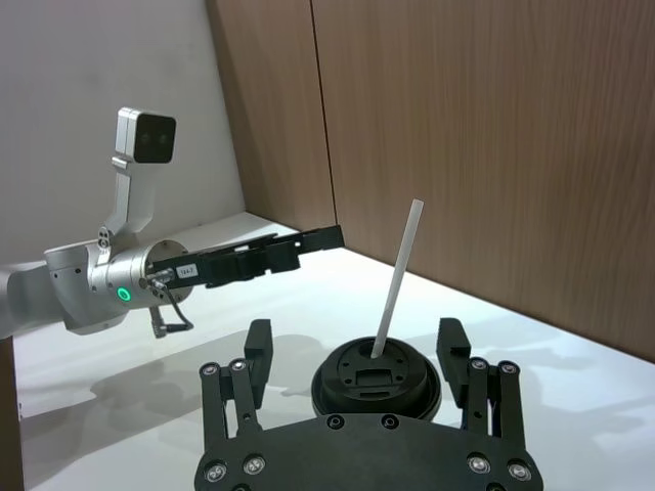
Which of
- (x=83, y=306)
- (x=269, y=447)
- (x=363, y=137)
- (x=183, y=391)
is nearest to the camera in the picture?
(x=269, y=447)

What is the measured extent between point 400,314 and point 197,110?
65.4 cm

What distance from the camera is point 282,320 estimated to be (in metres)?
0.545

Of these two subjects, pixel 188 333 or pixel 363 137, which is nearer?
pixel 188 333

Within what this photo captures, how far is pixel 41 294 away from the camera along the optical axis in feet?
1.249

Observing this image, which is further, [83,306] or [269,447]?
[83,306]

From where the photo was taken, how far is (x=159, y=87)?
32.36 inches

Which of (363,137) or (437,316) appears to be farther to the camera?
(363,137)

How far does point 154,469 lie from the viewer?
14.00 inches

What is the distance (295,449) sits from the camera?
0.368 ft

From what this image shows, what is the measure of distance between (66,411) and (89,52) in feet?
2.084

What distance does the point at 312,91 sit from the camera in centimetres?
66.0

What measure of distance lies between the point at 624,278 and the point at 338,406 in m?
0.317

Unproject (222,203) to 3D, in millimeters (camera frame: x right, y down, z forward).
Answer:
(-260, -104, 981)

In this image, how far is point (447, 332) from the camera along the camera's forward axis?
6.18 inches

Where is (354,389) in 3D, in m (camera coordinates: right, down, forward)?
(0.016, 0.092, 0.258)

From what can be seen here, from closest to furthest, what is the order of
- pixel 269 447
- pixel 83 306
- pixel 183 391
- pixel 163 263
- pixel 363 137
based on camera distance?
1. pixel 269 447
2. pixel 163 263
3. pixel 83 306
4. pixel 183 391
5. pixel 363 137

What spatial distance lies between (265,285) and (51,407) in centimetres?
31.3

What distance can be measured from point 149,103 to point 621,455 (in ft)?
2.973

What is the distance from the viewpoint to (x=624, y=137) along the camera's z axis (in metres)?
0.348

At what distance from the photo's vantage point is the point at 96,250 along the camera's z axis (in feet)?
1.250

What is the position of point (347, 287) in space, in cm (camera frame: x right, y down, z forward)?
(2.7, 6.3, 60.3)

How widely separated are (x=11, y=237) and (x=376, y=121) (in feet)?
2.305
